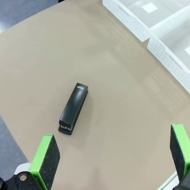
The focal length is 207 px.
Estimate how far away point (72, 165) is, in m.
0.433
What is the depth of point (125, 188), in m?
0.416
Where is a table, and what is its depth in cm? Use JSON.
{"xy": [24, 68], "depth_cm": 53.3}
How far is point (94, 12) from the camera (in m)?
0.641
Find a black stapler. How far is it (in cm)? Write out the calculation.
Position in the image: (73, 109)
Edges: (63, 133), (82, 83)
Size in the image = √((82 − 63)² + (133 − 83)²) = 53 px
True size ≈ 12.2 cm
Depth = focal length × true size ÷ size in the image = 207 × 12.2 ÷ 53 = 47.6 cm
